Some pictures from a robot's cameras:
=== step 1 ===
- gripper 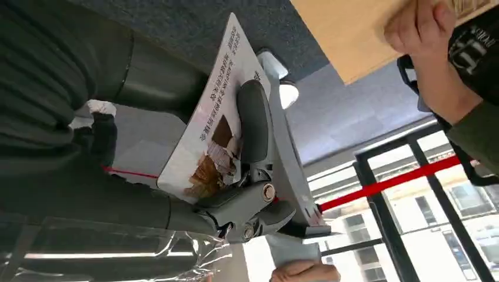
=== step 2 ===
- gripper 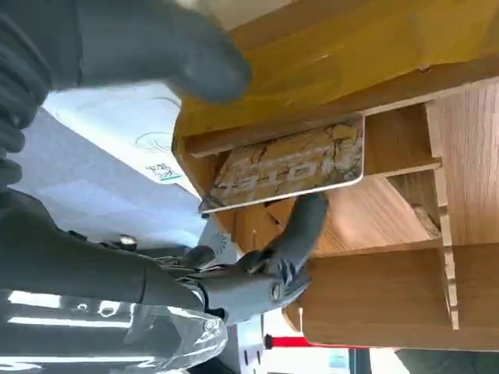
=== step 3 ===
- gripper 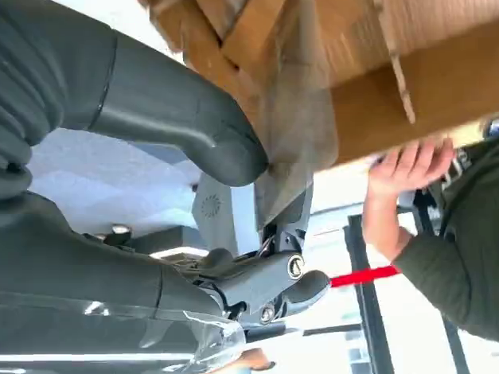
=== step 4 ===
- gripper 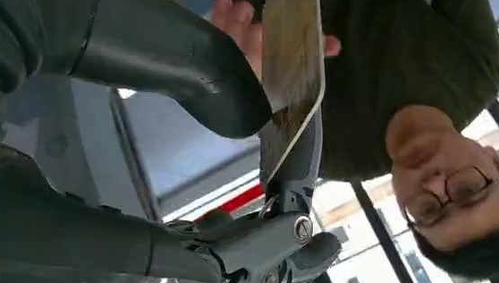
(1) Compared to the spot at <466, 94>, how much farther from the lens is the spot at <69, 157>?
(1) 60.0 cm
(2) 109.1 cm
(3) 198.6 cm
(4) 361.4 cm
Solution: 1
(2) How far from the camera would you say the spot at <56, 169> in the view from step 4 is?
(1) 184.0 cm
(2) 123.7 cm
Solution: 2
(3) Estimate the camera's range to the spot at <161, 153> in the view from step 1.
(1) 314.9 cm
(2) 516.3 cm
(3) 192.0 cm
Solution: 3
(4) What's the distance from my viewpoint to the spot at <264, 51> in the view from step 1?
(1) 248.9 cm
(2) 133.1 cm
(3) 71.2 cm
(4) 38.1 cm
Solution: 2
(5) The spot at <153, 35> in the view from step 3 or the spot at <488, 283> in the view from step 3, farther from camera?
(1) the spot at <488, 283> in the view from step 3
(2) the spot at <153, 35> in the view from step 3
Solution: 1
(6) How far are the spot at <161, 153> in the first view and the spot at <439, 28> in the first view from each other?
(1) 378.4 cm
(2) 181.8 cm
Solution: 2
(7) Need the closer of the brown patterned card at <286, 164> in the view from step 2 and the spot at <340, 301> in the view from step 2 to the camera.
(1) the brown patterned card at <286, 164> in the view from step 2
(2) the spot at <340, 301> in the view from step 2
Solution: 1
